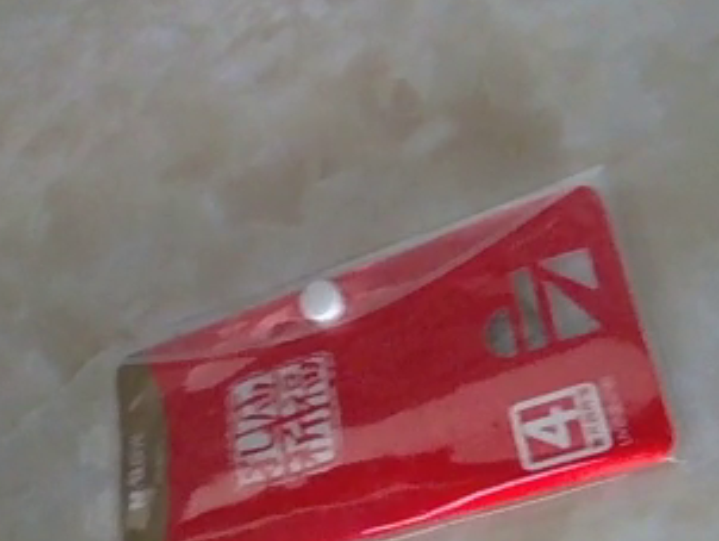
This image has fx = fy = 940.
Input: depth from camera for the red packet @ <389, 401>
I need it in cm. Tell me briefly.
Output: Approximately 25.5cm.
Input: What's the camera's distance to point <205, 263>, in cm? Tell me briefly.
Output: 31.7cm or so.
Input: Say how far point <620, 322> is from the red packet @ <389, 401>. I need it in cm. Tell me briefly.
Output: About 6.4cm, straight-line.
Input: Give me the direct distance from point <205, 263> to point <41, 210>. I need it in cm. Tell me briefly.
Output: Looks like 9.1cm.
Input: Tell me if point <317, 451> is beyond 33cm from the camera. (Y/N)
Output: N
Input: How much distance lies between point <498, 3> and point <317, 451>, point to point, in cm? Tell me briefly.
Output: Best guess: 15.3cm.
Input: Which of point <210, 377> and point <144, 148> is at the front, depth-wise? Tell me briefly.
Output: Point <210, 377>, it seems.
